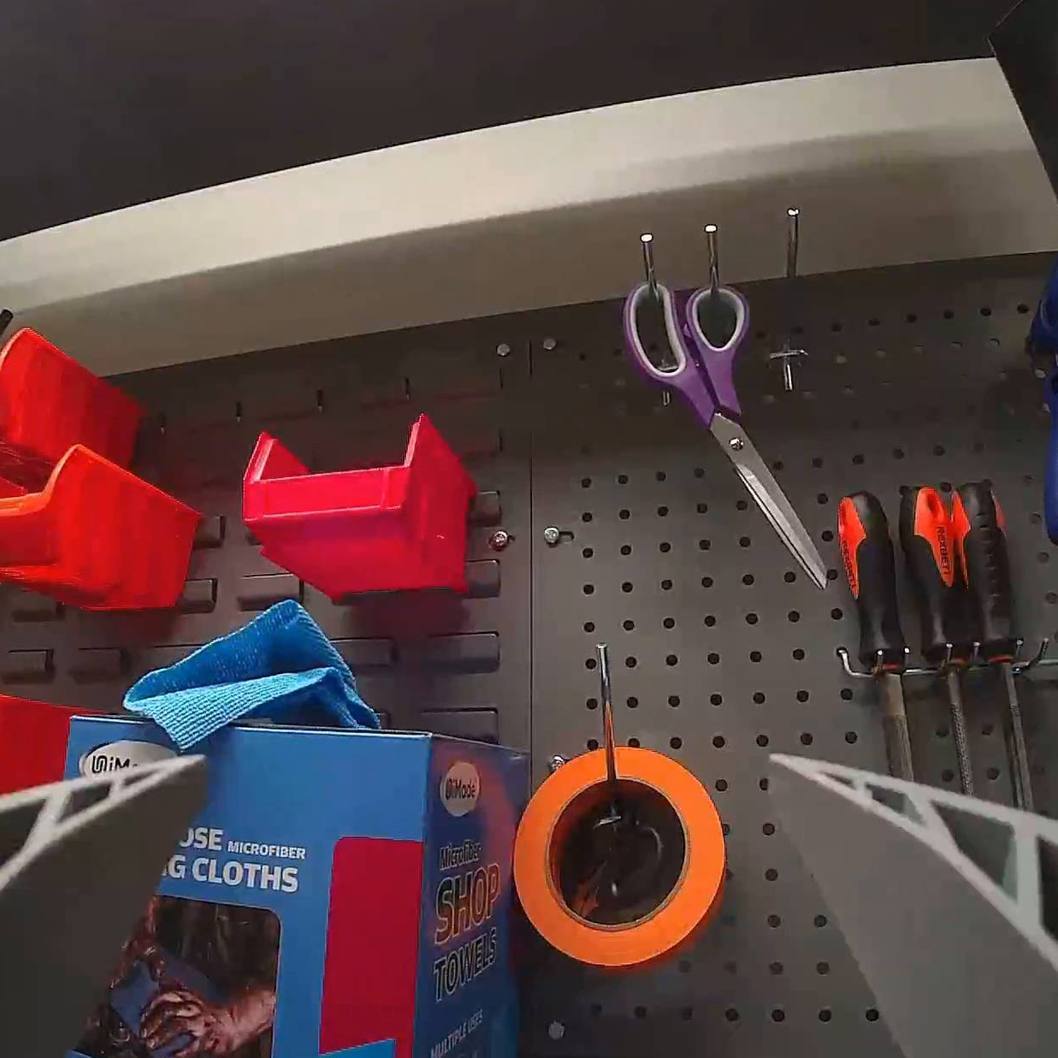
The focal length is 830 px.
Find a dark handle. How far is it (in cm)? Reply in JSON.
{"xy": [864, 531], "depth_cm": 47.7}
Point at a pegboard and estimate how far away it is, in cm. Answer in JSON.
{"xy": [666, 567], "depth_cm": 53.5}
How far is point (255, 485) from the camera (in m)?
0.471
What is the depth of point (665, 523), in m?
0.546
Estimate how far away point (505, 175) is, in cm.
83.4
